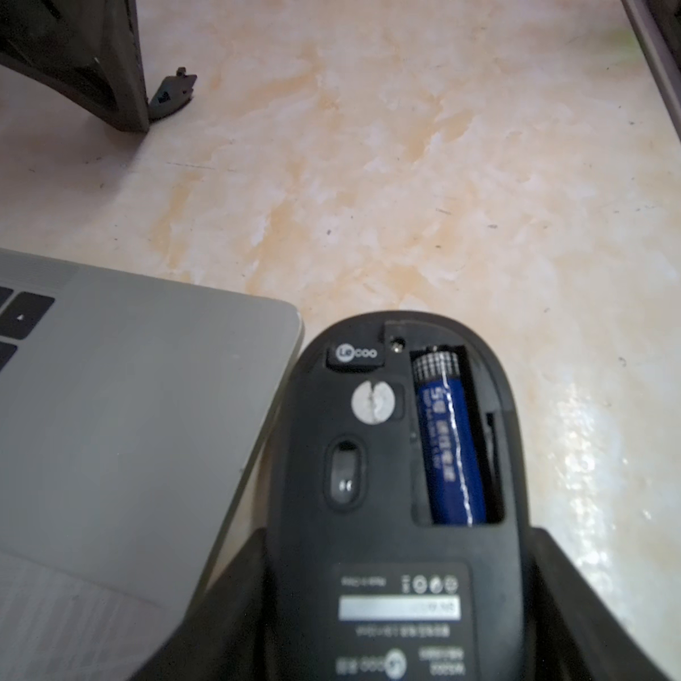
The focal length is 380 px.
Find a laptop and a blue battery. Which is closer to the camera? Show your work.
Laptop: at (63, 395), depth ≈ 12.0 cm
Blue battery: at (456, 490), depth ≈ 8.1 cm
Compare the depths: 8.1 < 12.0
Closer: blue battery
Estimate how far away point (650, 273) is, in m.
0.143
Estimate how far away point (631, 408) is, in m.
0.118
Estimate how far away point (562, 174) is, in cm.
17.3
